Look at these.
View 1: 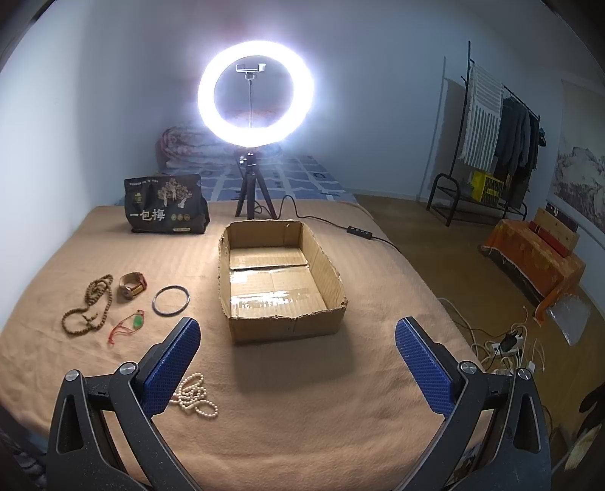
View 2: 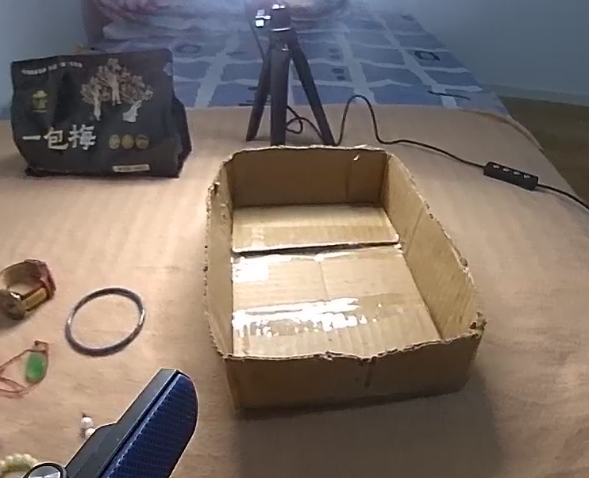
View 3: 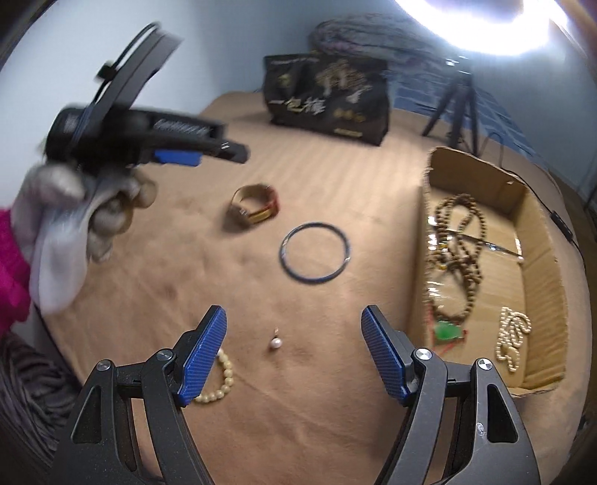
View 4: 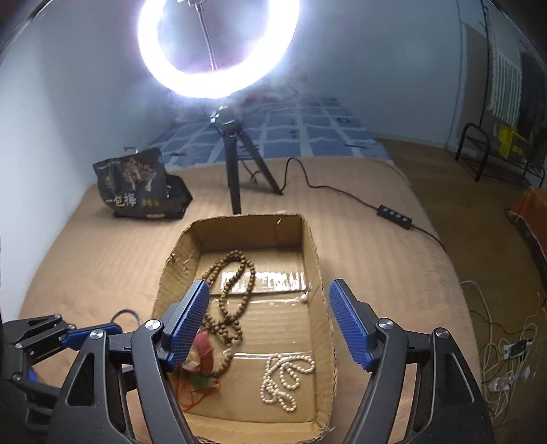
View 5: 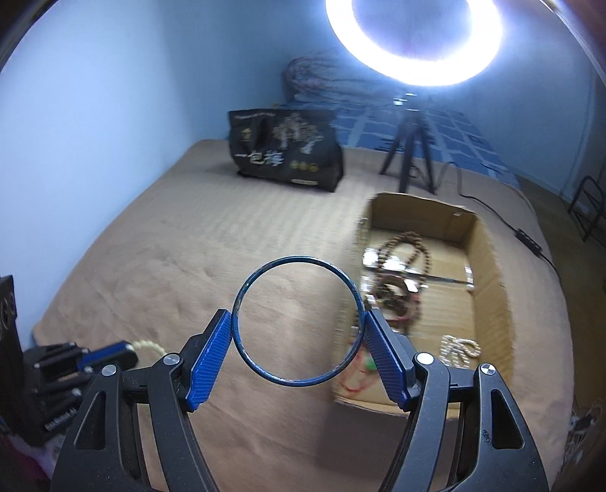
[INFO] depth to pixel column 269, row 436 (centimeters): 17.1
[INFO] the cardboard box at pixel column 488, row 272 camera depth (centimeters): 21.4
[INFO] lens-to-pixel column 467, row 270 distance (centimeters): 26.2
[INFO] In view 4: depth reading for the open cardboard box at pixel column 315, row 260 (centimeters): 22.8
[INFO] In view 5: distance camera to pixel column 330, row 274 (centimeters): 29.4
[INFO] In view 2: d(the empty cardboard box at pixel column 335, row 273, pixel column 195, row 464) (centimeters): 20.4
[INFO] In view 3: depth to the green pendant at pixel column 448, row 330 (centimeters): 15.7
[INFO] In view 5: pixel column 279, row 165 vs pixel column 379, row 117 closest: pixel column 279, row 165
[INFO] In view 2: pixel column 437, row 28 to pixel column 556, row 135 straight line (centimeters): 60.8
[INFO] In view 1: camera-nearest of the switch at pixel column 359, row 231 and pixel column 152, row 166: switch at pixel column 359, row 231
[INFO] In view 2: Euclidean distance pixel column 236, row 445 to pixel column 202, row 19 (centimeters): 119.0
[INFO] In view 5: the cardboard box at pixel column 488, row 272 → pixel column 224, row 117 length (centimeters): 88.1
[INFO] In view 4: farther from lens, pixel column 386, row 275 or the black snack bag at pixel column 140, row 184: black snack bag at pixel column 140, row 184
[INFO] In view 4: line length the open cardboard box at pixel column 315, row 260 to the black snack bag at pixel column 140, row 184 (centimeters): 35.9
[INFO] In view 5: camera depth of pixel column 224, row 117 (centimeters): 72.0
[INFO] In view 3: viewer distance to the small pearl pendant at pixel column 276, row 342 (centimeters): 18.3
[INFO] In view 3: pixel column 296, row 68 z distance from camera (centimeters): 31.7
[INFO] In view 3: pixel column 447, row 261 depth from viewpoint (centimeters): 19.6
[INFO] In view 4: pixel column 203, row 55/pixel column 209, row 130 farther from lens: pixel column 209, row 130
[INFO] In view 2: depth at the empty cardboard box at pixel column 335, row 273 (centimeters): 41.9
